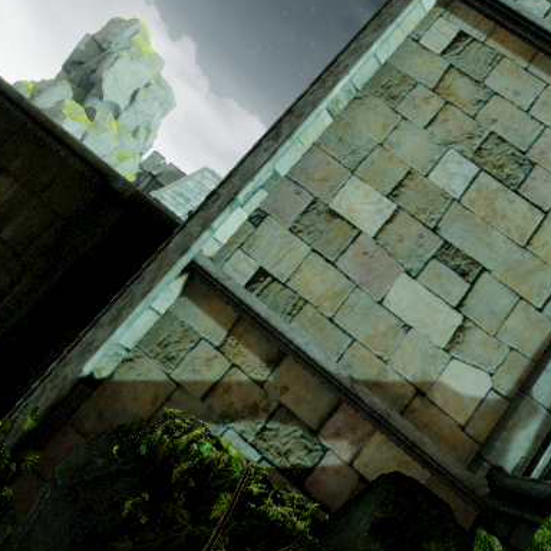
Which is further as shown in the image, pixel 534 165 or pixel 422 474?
pixel 534 165

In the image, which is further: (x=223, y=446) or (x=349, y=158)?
(x=349, y=158)

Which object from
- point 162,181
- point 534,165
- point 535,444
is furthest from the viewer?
point 162,181

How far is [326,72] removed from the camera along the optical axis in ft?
17.1

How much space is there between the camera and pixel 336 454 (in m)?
4.36

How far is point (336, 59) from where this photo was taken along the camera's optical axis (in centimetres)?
523

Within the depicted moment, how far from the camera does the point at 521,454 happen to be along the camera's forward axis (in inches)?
162

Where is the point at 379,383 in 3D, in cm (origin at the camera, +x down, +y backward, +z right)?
(102, -442, 102)

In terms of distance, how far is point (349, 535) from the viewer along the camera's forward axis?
3766 millimetres

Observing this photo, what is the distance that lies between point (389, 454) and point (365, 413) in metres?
0.41

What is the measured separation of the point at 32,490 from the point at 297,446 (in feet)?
7.92

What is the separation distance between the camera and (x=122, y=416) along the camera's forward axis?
4.62m

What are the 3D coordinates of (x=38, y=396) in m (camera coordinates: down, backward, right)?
(1.13, -4.78, -2.22)

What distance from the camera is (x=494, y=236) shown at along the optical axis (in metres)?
4.54

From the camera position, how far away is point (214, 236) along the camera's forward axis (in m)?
4.75

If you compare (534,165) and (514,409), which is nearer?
(514,409)

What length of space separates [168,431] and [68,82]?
1986 inches

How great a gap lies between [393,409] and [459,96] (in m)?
3.46

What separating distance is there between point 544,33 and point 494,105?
108 cm

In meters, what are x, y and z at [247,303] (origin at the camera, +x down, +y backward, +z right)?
(0.25, -4.55, -0.24)

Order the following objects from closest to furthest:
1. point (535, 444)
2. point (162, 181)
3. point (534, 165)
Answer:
1. point (535, 444)
2. point (534, 165)
3. point (162, 181)

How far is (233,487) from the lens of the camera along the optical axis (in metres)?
3.53

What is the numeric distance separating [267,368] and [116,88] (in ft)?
157
